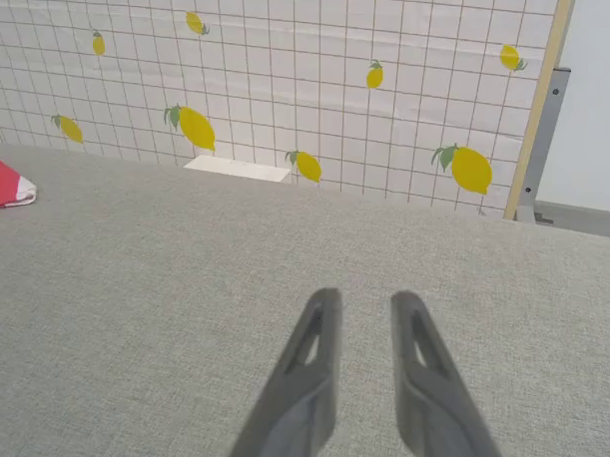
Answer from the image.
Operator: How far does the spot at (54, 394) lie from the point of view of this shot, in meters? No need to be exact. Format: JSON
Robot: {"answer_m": 0.28}
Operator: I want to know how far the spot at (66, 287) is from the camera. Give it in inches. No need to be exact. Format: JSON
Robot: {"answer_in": 14}
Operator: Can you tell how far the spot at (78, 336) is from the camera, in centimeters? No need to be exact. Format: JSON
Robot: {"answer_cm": 31}
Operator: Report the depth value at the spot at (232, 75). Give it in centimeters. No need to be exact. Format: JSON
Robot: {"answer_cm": 100}
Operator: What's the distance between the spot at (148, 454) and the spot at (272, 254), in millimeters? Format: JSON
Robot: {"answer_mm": 176}
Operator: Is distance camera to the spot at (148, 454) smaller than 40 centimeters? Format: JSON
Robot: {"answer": true}
